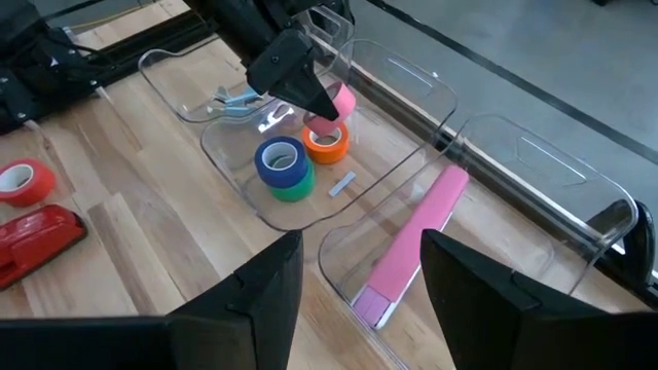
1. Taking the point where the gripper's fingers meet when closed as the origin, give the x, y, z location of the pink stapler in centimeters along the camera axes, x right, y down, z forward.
(3.3, 8.1, 19.8)
